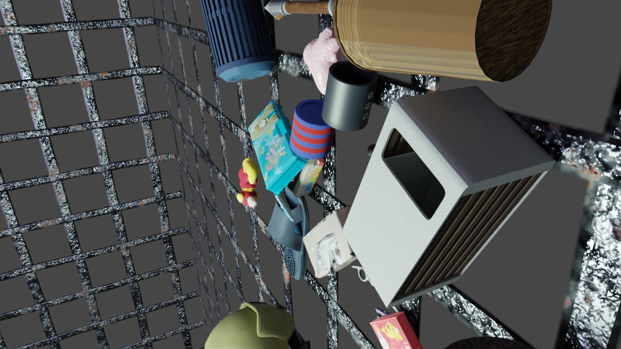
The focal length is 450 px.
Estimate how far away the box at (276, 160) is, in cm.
92.9
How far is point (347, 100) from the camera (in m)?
0.630
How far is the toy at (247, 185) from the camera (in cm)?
125.1
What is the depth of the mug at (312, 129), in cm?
79.2
